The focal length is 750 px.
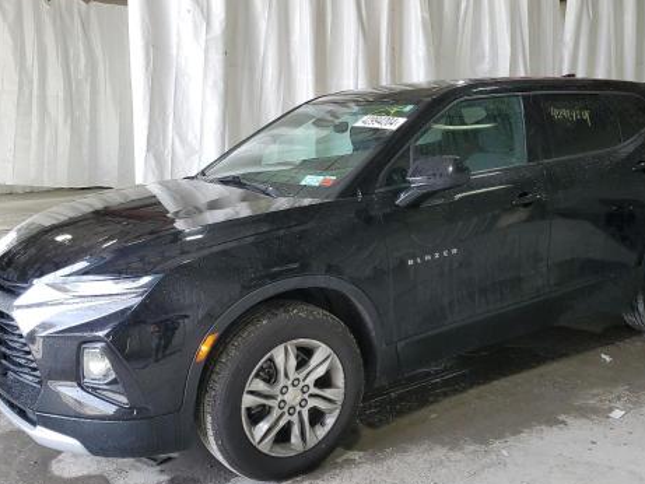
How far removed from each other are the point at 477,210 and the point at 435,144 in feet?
1.17

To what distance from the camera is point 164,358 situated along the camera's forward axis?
8.54 ft

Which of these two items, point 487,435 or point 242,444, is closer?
point 242,444

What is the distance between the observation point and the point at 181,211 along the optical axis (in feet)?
10.1

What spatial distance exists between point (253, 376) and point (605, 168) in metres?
2.27

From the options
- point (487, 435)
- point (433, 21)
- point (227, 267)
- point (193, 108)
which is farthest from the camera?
point (433, 21)

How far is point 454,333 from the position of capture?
3381 mm

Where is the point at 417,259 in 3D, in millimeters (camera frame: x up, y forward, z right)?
(-75, 3198, 408)

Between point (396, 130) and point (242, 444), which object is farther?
point (396, 130)

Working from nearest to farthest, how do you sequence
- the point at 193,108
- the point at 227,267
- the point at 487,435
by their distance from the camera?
1. the point at 227,267
2. the point at 487,435
3. the point at 193,108

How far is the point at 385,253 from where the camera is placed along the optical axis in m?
3.10

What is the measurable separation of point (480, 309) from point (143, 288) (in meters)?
1.61

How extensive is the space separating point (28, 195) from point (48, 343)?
1199 cm

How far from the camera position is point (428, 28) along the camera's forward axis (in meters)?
7.09

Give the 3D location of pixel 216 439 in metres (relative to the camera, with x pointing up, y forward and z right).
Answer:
(-0.73, 2.76, -0.39)

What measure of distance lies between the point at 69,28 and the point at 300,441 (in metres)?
10.6

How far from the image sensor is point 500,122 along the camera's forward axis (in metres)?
3.67

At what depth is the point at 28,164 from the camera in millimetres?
11742

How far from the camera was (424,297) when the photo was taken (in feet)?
10.6

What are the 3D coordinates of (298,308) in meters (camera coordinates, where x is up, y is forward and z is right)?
(-0.26, 2.90, -0.09)

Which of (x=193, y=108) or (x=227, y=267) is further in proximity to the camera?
(x=193, y=108)

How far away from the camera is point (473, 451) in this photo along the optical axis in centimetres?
314

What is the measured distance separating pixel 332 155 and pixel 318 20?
333cm
